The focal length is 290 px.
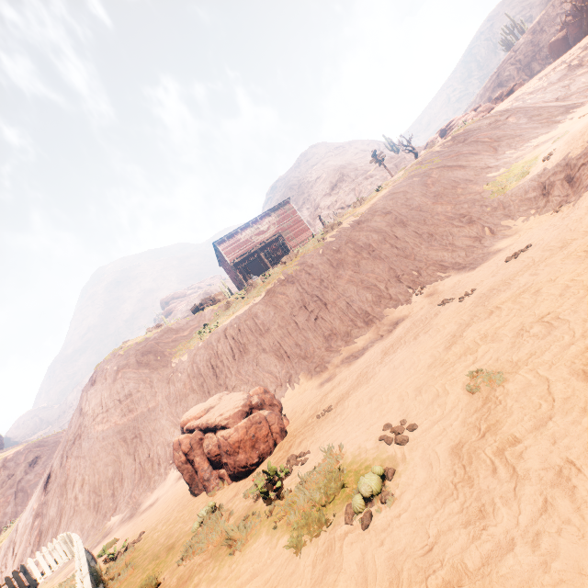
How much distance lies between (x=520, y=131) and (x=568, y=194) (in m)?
9.72

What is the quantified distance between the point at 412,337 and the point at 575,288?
403 centimetres

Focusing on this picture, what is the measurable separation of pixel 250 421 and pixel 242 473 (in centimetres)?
118

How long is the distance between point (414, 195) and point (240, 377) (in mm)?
13627

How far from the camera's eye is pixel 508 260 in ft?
29.8

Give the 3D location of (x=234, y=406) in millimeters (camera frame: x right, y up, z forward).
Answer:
(-1661, -3155, 8242)

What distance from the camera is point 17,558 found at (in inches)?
603

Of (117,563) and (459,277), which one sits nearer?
(117,563)

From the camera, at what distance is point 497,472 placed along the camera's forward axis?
2.87m

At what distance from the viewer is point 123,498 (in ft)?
42.5

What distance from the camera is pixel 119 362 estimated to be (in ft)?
60.3

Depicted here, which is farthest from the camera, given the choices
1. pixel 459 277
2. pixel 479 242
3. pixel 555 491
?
pixel 479 242

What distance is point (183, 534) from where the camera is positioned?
21.5 ft

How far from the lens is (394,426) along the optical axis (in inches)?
186

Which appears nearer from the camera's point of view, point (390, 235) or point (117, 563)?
point (117, 563)

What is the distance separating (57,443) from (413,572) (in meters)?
49.7

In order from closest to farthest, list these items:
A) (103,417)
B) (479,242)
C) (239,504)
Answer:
(239,504), (479,242), (103,417)

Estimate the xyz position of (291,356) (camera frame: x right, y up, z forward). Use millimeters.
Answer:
(-105, -2838, 13453)

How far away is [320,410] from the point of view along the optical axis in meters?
8.06

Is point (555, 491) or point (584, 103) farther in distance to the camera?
point (584, 103)

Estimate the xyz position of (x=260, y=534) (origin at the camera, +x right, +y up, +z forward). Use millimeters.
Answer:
(-517, -3706, 4535)

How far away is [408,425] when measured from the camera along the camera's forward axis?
4.47 meters

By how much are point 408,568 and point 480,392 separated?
2.45 m
